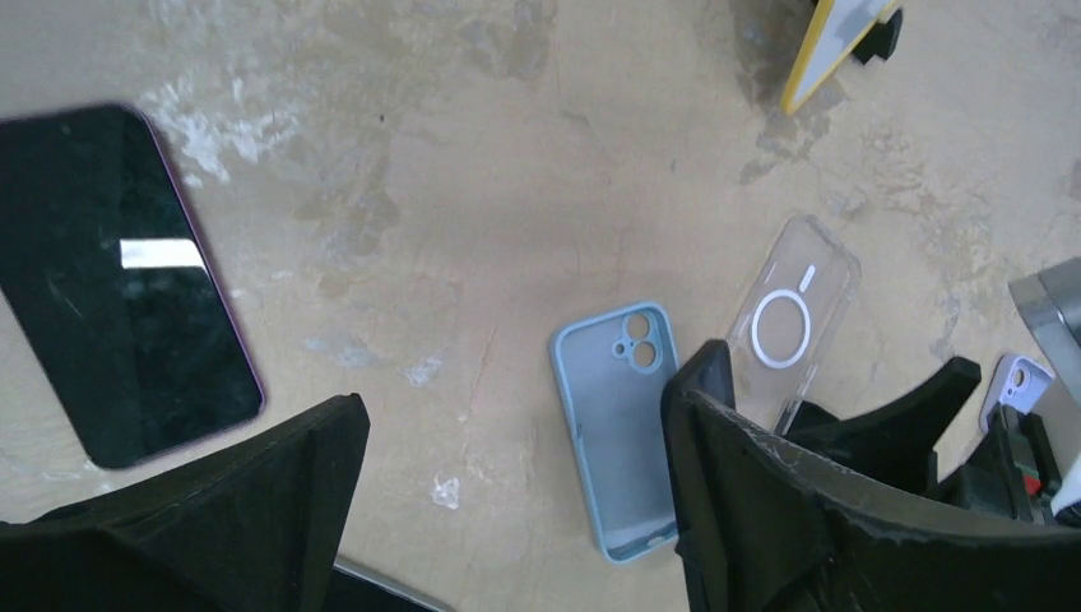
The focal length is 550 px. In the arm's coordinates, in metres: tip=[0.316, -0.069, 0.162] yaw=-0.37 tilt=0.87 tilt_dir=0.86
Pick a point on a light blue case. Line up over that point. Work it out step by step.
Light blue case: at (609, 388)
Going straight down, the gripper lands at: (425, 351)
Gap right in the picture ≈ 0.109 m
Gap up in the picture ≈ -0.025 m
Picture right, in the arm's axes = (cos(yaw), sin(yaw)) = (cos(-0.37), sin(-0.37)) = (0.932, -0.362)
Picture up, in the arm's axes = (-sin(yaw), cos(yaw)) = (0.362, 0.932)
Move = gap right * picture right + gap up * picture up = 0.109 * (0.932, -0.362) + (-0.025) * (0.362, 0.932) = (0.093, -0.063) m
New position = tip + move = (0.316, -0.069) + (0.093, -0.063) = (0.409, -0.132) m
Distance to move = sqrt(0.093^2 + (-0.063)^2) = 0.112 m
Already lined up (within 0.02 m)? 0.112 >= 0.02, so no
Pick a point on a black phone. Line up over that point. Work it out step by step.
Black phone: at (106, 279)
Going straight down, the gripper lands at: (425, 351)
Gap right in the picture ≈ -0.134 m
Gap up in the picture ≈ 0.035 m
Picture right, in the arm's axes = (cos(yaw), sin(yaw)) = (cos(-0.37), sin(-0.37)) = (0.932, -0.362)
Picture up, in the arm's axes = (-sin(yaw), cos(yaw)) = (0.362, 0.932)
Move = gap right * picture right + gap up * picture up = -0.134 * (0.932, -0.362) + 0.035 * (0.362, 0.932) = (-0.112, 0.081) m
New position = tip + move = (0.316, -0.069) + (-0.112, 0.081) = (0.204, 0.012) m
Distance to move = sqrt((-0.112)^2 + 0.081^2) = 0.138 m
Already lined up (within 0.02 m)? 0.138 >= 0.02, so no
